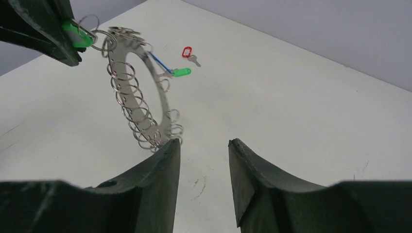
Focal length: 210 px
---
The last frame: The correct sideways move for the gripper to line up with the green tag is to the left.
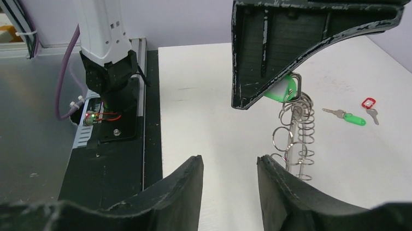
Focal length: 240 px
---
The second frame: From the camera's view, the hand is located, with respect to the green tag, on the left.
